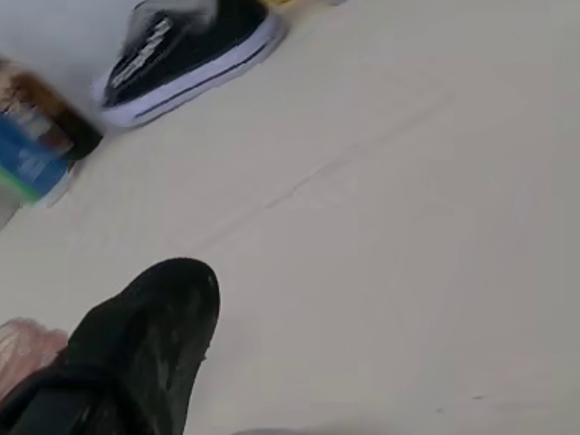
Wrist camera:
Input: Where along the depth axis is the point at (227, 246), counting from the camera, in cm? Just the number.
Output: 38.2
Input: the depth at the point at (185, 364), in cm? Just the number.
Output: 9.1
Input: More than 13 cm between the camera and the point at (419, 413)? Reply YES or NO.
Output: YES
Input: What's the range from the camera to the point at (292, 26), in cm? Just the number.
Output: 56.5
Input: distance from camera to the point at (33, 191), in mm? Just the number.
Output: 658
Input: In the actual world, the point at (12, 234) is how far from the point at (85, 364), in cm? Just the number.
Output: 67.9
